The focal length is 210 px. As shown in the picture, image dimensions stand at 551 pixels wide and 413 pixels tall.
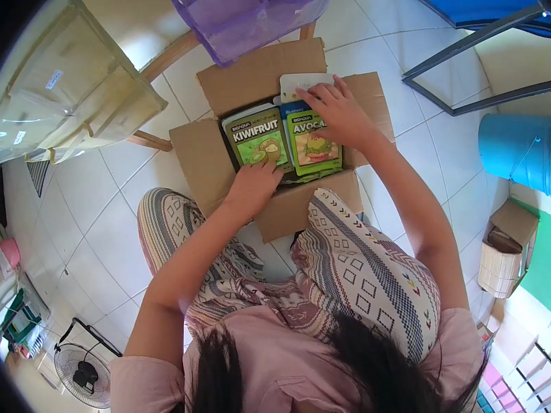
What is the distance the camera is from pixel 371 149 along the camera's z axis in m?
0.32

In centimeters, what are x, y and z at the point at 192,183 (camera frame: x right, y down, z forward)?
(-15.2, -4.1, 36.3)

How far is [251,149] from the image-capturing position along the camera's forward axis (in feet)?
1.40

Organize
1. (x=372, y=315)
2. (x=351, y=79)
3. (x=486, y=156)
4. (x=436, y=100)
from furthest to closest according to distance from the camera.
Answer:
(x=486, y=156) → (x=436, y=100) → (x=351, y=79) → (x=372, y=315)

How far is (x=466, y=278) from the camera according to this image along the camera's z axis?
2.330ft

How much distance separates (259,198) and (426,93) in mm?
613

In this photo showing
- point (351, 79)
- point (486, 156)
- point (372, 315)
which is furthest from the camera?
point (486, 156)

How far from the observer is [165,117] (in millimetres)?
467

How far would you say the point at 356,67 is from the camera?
0.45 meters

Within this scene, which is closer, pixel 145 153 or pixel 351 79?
pixel 351 79

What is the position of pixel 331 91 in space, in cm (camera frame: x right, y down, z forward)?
(9.6, -20.6, 32.9)

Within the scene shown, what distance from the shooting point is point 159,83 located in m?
0.44

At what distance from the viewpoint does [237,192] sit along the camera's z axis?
0.36 m

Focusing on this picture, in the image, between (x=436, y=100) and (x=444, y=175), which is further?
(x=444, y=175)

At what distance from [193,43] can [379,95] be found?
35.1cm

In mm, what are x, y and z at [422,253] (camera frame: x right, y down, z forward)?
(228, 72, 266)

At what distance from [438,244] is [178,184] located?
57.6 centimetres

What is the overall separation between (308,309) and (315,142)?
1.091ft

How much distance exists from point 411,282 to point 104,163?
0.76 meters

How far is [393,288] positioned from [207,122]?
409 millimetres

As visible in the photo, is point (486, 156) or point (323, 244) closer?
point (323, 244)

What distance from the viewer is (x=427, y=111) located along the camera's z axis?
19.16 inches

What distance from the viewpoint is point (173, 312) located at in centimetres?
27.4
